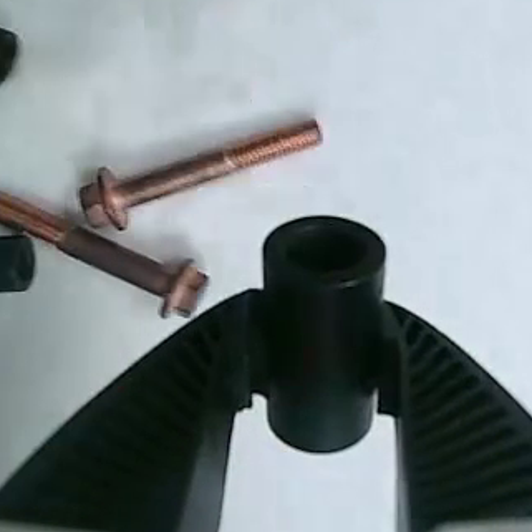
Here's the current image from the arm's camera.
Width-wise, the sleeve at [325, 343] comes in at 0.024 metres.
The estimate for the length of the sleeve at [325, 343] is 0.043 metres.
